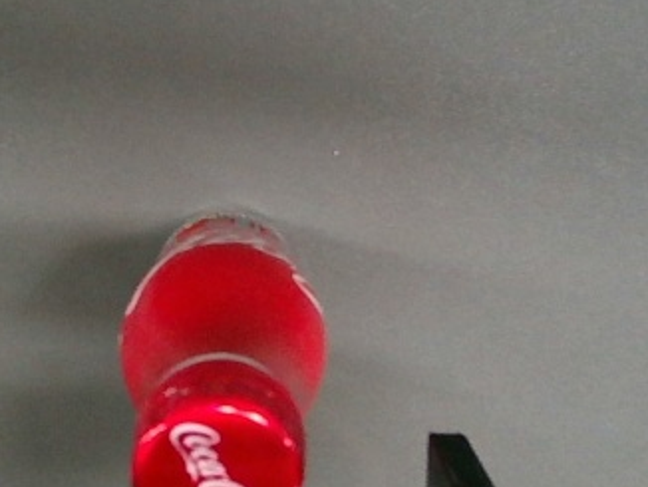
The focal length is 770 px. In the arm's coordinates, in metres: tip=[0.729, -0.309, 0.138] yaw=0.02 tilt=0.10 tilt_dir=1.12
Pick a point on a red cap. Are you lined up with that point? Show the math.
Red cap: pixel (221, 478)
Spot straight below the gripper: (199, 451)
Gap right in the image: about 0.004 m
Gap up in the image: about 0.016 m, after correcting for the viewing angle (in raw pixels, the point is below the landing spot)
Image right, in the arm's axes = (cos(yaw), sin(yaw)) = (cos(0.02), sin(0.02)) = (1.000, 0.020)
Image up, in the arm's axes = (-sin(yaw), cos(yaw)) = (-0.020, 1.000)
Move = gap right * image right + gap up * image up = 0.004 * (1.000, 0.020) + 0.016 * (-0.020, 1.000) = (0.004, 0.016) m
Goal = tip + move = (0.729, -0.309) + (0.004, 0.016) = (0.733, -0.293) m
Length of the move = sqrt(0.004^2 + 0.016^2) = 0.016 m
Lined up (within 0.02 m)? 0.016 < 0.02, so yes
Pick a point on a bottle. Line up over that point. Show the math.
Bottle: pixel (223, 317)
Spot straight below the gripper: (199, 451)
Gap right in the image: about 0.006 m
Gap up in the image: about 0.029 m
Image right, in the arm's axes = (cos(yaw), sin(yaw)) = (cos(0.02), sin(0.02)) = (1.000, 0.020)
Image up, in the arm's axes = (-sin(yaw), cos(yaw)) = (-0.020, 1.000)
Move = gap right * image right + gap up * image up = 0.006 * (1.000, 0.020) + 0.029 * (-0.020, 1.000) = (0.005, 0.029) m
Goal = tip + move = (0.729, -0.309) + (0.005, 0.029) = (0.734, -0.280) m
Length of the move = sqrt(0.005^2 + 0.029^2) = 0.029 m
Lined up before the move (within 0.02 m)? 0.029 >= 0.02, so no
